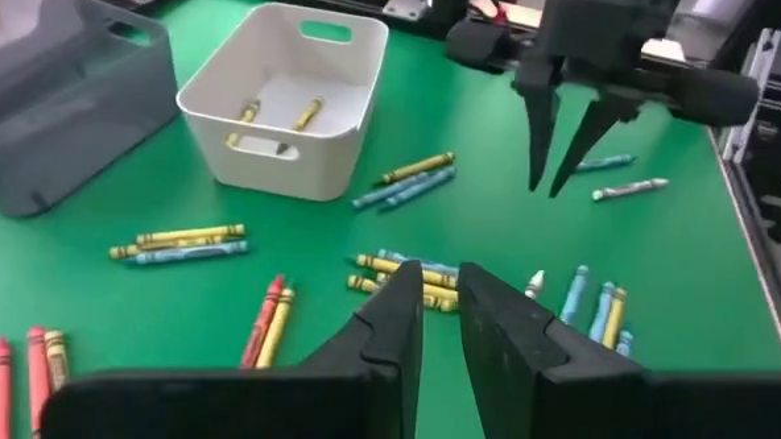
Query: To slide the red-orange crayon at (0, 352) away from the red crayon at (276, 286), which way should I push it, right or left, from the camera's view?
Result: left
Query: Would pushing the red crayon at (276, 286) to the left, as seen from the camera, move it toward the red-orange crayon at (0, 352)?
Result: yes
